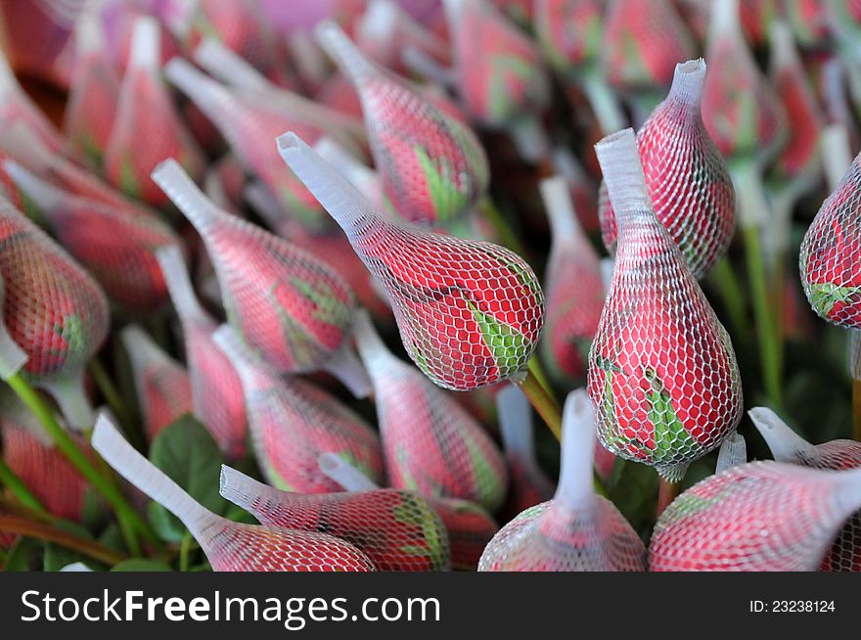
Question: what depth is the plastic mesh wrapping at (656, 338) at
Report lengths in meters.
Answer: about 0.361 meters

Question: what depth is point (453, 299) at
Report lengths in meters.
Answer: about 0.385 meters

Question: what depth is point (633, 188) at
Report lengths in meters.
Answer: about 0.354 meters

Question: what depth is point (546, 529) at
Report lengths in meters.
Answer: about 0.346 meters

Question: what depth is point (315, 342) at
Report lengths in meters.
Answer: about 0.476 meters

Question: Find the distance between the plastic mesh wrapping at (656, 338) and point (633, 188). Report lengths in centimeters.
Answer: about 4.1 centimeters

